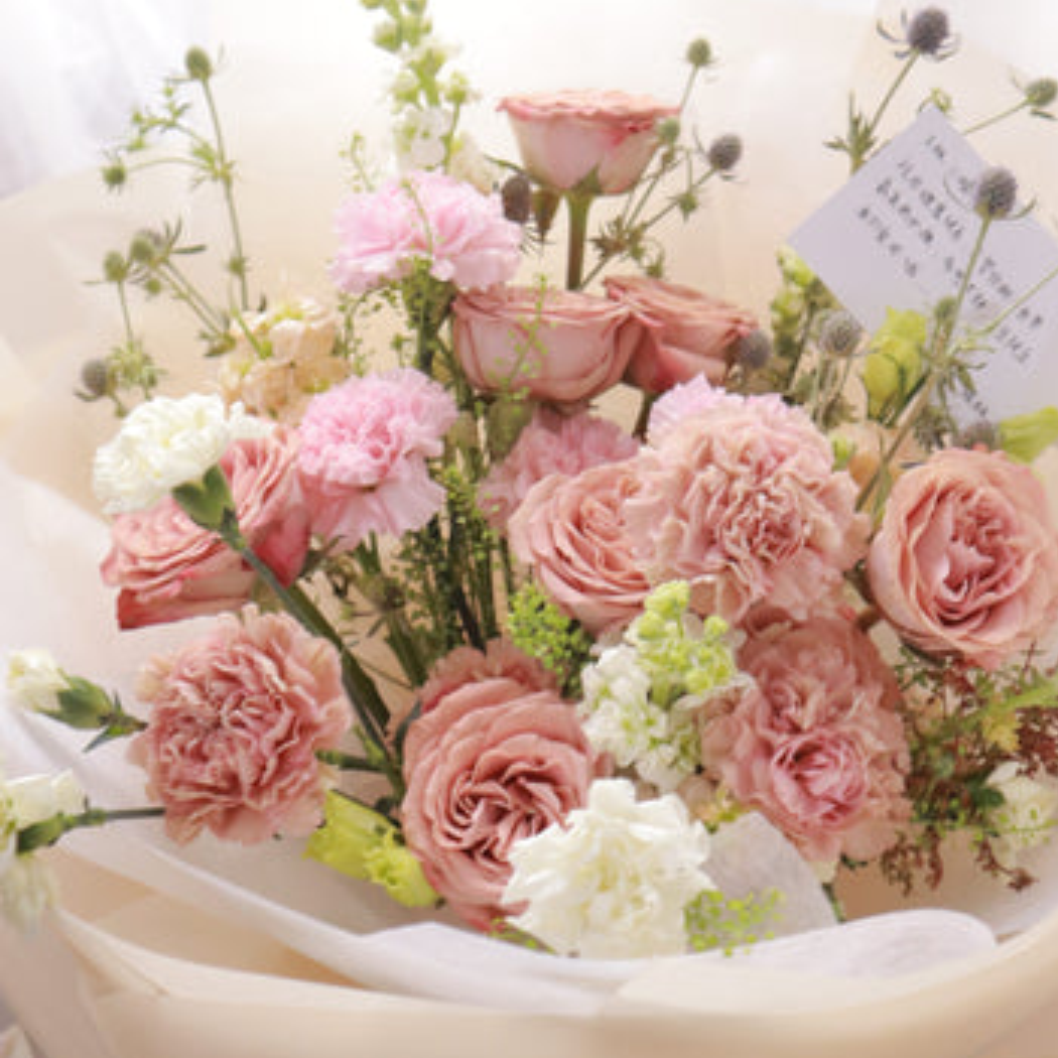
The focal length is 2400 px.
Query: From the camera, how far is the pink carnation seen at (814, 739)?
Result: about 27.7 inches
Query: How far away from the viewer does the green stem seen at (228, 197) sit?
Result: about 33.3 inches
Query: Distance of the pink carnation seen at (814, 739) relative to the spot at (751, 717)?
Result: about 0.8 inches
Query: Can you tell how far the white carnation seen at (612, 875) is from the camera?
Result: about 24.6 inches
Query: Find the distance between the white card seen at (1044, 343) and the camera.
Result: about 30.7 inches
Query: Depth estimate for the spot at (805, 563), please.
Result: about 27.5 inches
